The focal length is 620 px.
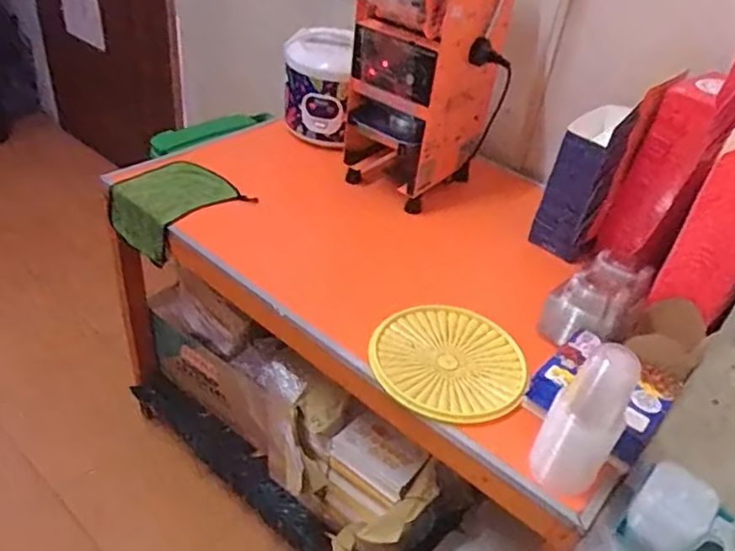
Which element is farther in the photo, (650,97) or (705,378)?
(650,97)

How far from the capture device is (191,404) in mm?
1755

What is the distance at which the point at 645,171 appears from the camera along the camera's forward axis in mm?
1156

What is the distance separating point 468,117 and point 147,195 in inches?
28.72

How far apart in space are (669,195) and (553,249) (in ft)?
0.872

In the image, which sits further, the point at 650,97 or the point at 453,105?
the point at 453,105

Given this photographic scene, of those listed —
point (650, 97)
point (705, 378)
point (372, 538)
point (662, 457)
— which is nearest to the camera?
point (705, 378)

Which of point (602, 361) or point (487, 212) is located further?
point (487, 212)

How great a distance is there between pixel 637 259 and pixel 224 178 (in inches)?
35.58

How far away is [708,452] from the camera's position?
2.643ft

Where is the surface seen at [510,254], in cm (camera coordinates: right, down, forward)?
(32.2, -4.7, 140.0)

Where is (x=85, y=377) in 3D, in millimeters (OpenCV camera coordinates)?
(-909, 330, 2003)

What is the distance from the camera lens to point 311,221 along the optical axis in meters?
1.451

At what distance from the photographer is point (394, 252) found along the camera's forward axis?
1.466 m

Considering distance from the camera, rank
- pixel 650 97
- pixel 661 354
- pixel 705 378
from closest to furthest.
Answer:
1. pixel 705 378
2. pixel 661 354
3. pixel 650 97

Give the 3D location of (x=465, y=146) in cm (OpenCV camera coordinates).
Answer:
(22.7, -29.9, 143.5)

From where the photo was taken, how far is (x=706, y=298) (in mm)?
1006

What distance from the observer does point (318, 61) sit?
61.79 inches

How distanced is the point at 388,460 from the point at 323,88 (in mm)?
867

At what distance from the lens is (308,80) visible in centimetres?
150.4

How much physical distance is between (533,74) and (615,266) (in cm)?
54.9

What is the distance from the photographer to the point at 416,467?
1233 millimetres

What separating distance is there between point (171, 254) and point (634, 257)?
3.064ft
